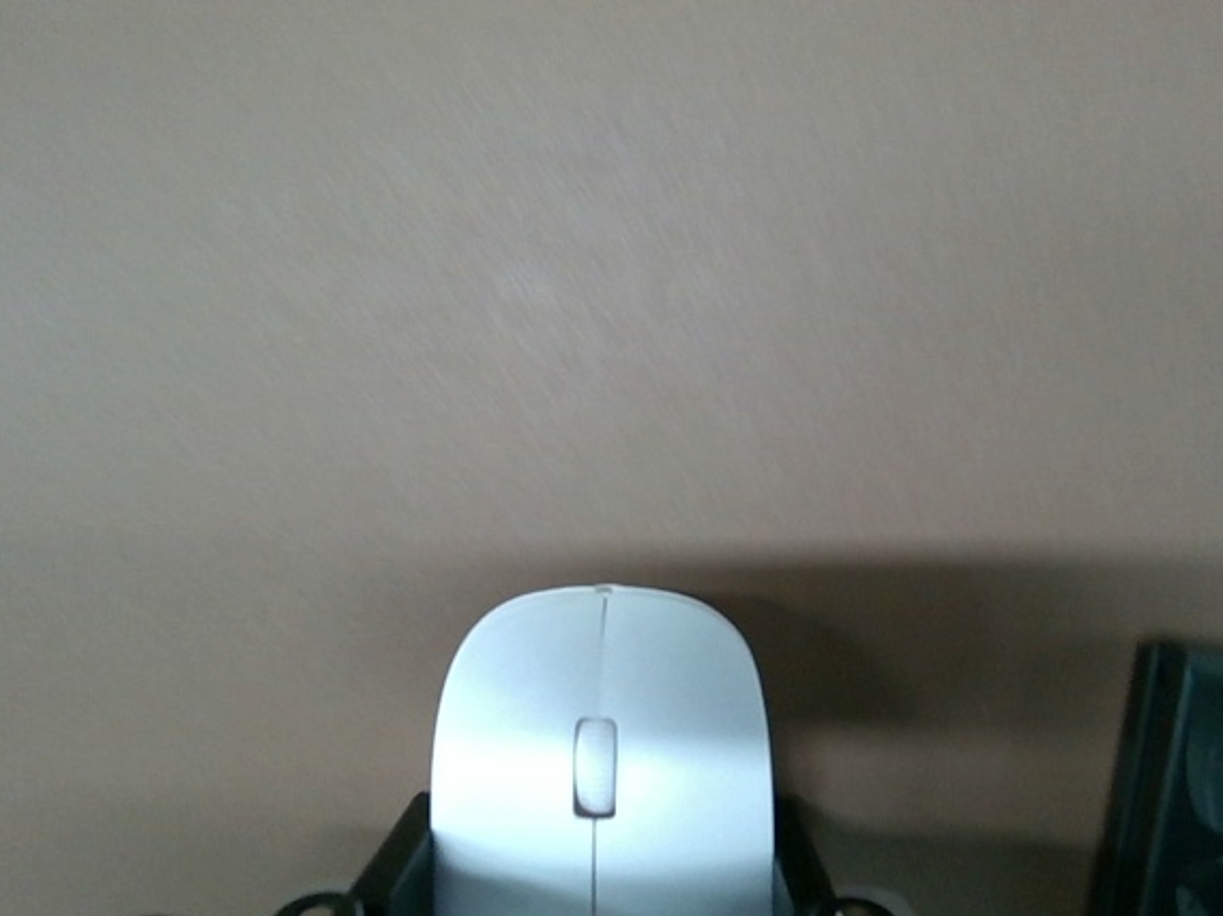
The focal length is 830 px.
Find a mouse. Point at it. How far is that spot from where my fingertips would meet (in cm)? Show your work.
Where the fingertips would meet: at (604, 838), depth ≈ 16.4 cm
Mouse: at (603, 781), depth ≈ 13.4 cm
Ahead = object depth - fingertip depth = 13.4 - 16.4 = -3.0 cm
Right of the fingertips ≈ 0.2 cm
Down from the fingertips ≈ -2.1 cm
Distance = sqrt(ahead^2 + right^2 + down^2) = sqrt((-3.0)^2 + 0.2^2 + (-2.1)^2) = 3.7 cm
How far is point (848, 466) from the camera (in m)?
0.149
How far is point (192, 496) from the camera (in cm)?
16.0
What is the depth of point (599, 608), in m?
0.143
